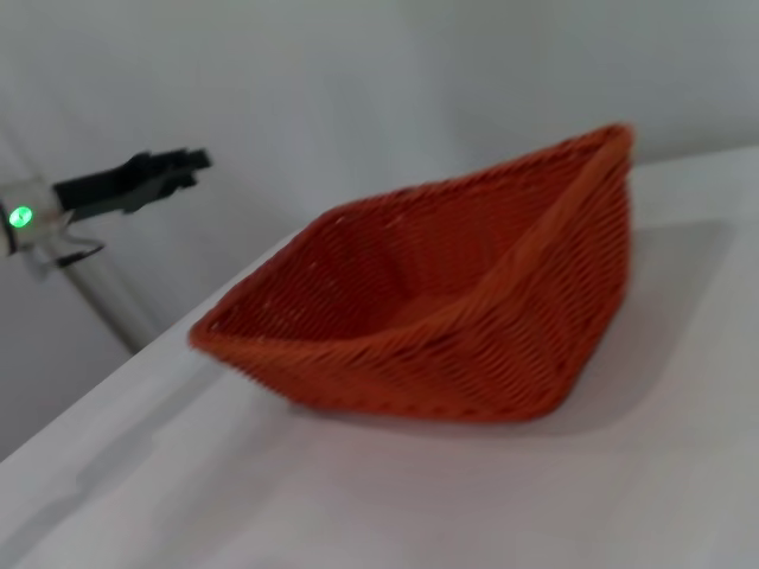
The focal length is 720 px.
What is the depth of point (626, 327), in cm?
42.5
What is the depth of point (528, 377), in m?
0.367
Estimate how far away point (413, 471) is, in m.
0.412
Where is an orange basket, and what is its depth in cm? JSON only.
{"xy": [435, 334], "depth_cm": 34.1}
